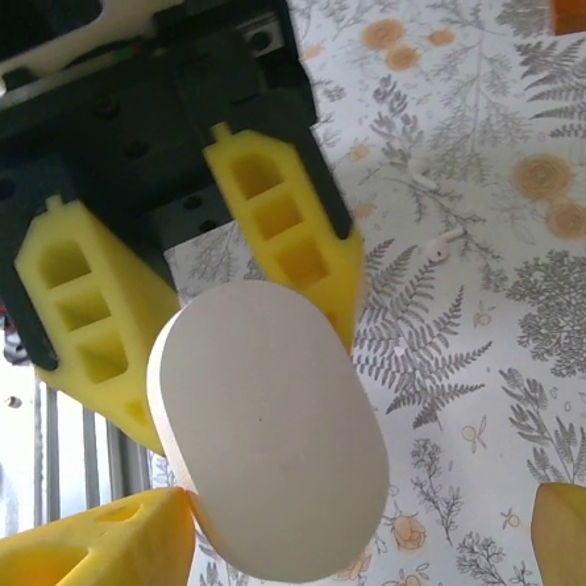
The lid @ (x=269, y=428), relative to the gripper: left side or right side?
Left.

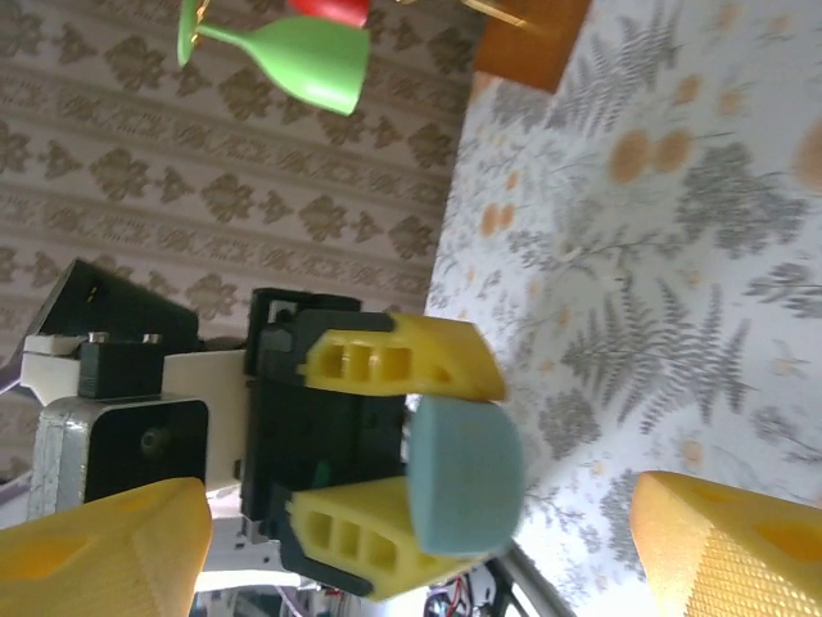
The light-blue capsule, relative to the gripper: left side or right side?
Right.

